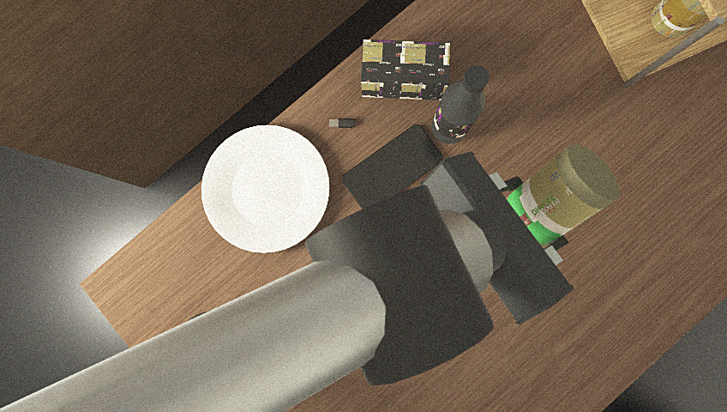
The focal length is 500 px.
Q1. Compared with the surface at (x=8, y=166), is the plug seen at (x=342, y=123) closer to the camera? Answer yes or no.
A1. yes

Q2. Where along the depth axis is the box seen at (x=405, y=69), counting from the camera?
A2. approx. 76.5 cm

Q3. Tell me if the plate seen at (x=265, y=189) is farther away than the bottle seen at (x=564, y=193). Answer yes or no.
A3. yes

